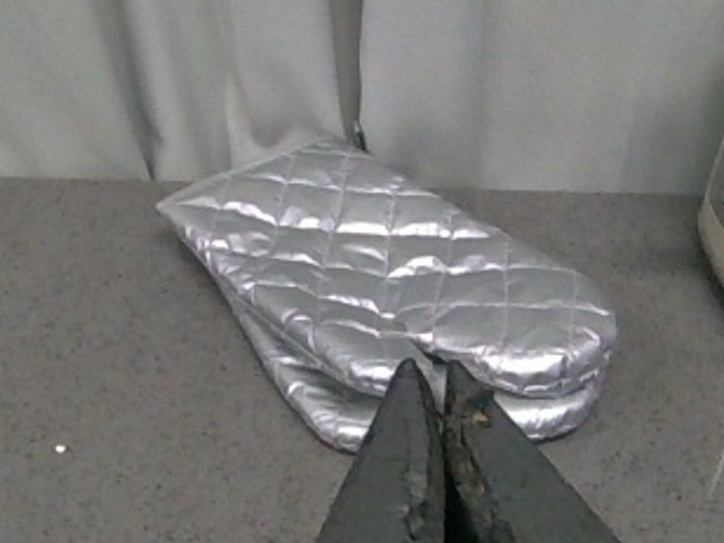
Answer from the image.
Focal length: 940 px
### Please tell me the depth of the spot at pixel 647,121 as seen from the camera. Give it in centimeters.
65.6

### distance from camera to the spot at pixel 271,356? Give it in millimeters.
512

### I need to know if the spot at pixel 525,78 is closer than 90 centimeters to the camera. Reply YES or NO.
YES.

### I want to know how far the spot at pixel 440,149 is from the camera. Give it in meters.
0.669

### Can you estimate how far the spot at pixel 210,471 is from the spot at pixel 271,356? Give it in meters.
0.077

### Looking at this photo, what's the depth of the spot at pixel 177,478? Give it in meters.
0.457

